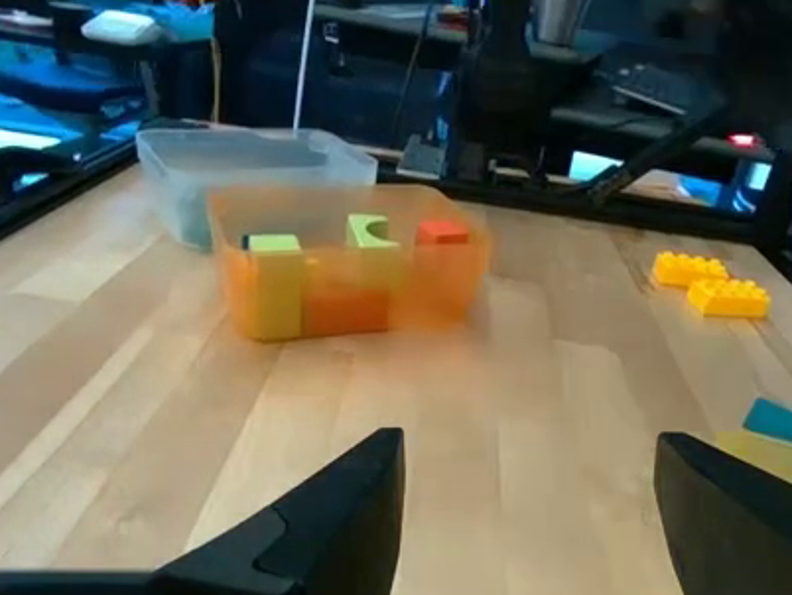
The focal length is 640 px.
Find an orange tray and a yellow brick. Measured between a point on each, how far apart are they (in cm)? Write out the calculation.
Orange tray: at (379, 272), depth ≈ 43.0 cm
Yellow brick: at (733, 298), depth ≈ 56.5 cm
Offset across the image ≈ 29.8 cm
Depth offset = 56.5 - 43.0 = 13.5 cm
Distance = √(offset across the image² + depth offset²) = √(29.8² + 13.5²) = 32.7 cm
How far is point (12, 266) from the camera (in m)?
0.46
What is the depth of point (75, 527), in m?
0.28
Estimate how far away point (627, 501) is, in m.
0.34
